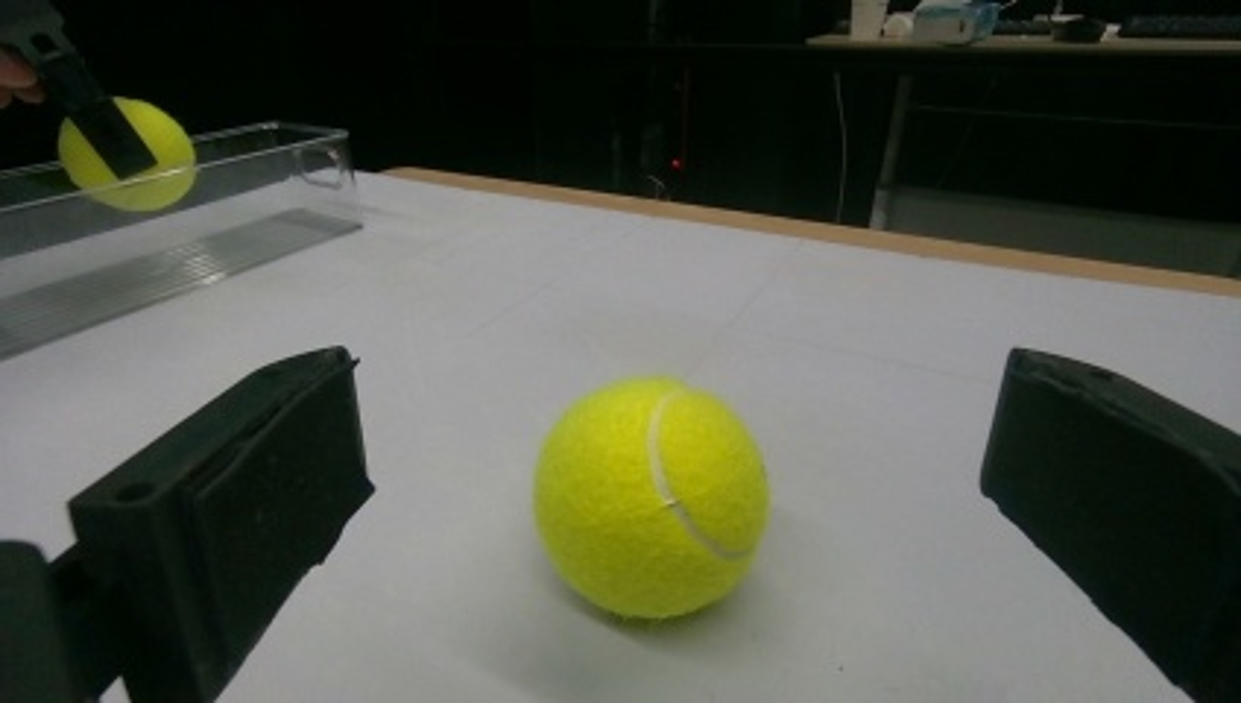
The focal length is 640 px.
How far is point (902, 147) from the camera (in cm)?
152.0
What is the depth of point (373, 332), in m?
0.346
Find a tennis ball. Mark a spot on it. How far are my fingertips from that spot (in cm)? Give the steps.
Where the fingertips would meet: at (669, 388), depth ≈ 11.2 cm
Tennis ball: at (648, 475), depth ≈ 15.3 cm
Forward = object depth − fingertip depth = 15.3 − 11.2 = 4.1 cm
Right of the fingertips ≈ -0.2 cm
Down from the fingertips ≈ 2.4 cm
Total distance = √(forward² + right² + down²) = √(4.1² + (-0.2)² + 2.4²) = 4.8 cm
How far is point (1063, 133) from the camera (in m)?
1.388
